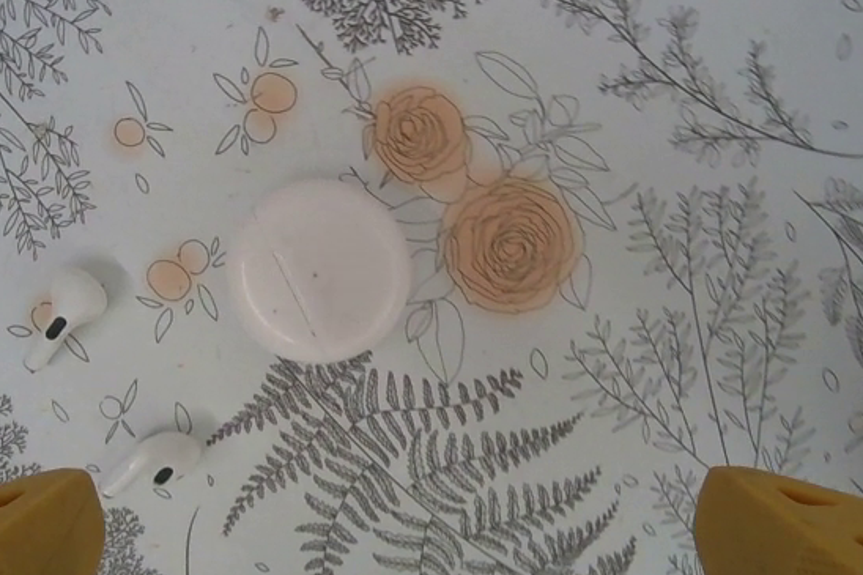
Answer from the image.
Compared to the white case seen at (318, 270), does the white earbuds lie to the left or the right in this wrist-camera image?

left

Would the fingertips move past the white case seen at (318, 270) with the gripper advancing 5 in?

Yes

